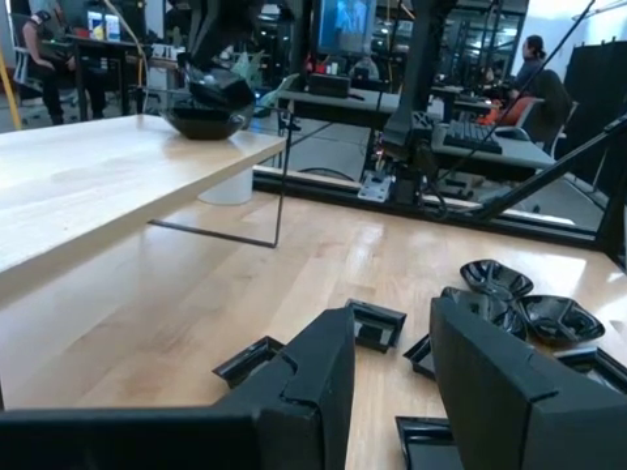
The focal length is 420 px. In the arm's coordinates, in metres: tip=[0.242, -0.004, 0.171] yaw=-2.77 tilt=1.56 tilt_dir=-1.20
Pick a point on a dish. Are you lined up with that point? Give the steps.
Dish: pixel (205, 123)
Going straight down, the gripper lands: below the picture
Offset right in the picture ≈ -0.149 m
Offset up in the picture ≈ 0.324 m
Picture right, in the arm's axes = (cos(yaw), sin(yaw)) = (cos(-2.77), sin(-2.77)) = (-0.932, -0.363)
Picture up, in the arm's axes = (-sin(yaw), cos(yaw)) = (0.363, -0.932)
Move = offset right × picture right + offset up × picture up = -0.149 × (-0.932, -0.363) + 0.324 × (0.363, -0.932) = (0.256, -0.248) m
New position = tip + move = (0.242, -0.004) + (0.256, -0.248) = (0.498, -0.252) m
Length of the move = √(0.256² + (-0.248)²) = 0.356 m
Lined up (within 0.02 m)? 0.356 ≥ 0.02, so no
